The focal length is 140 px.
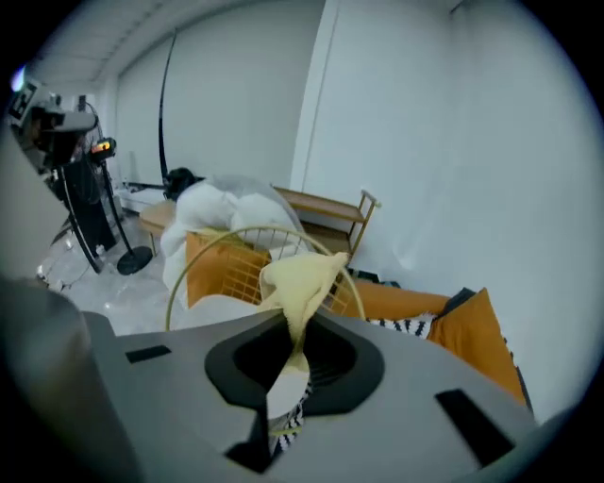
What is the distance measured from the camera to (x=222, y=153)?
3.761 feet

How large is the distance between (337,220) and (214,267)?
2.998ft

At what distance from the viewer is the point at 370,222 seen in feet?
3.475

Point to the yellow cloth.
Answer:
(303, 276)

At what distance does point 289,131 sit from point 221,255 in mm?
1047

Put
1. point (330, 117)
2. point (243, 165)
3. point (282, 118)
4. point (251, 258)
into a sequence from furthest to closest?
1. point (243, 165)
2. point (282, 118)
3. point (330, 117)
4. point (251, 258)

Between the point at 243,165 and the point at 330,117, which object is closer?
the point at 330,117

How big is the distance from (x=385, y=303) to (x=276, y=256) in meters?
0.500

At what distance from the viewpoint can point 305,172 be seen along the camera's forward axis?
3.178ft

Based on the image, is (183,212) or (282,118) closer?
(183,212)

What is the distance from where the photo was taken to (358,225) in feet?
3.471

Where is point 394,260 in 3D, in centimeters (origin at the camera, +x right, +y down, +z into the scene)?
(80.8, 19.3, 111.7)

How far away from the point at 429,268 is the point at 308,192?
1040 millimetres

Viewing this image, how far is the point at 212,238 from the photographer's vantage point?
0.582m

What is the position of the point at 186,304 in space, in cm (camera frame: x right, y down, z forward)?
(-65.1, 36.6, 62.5)

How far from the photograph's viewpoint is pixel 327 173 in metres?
0.954

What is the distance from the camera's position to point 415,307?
0.488 metres

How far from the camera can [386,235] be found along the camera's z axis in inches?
42.40
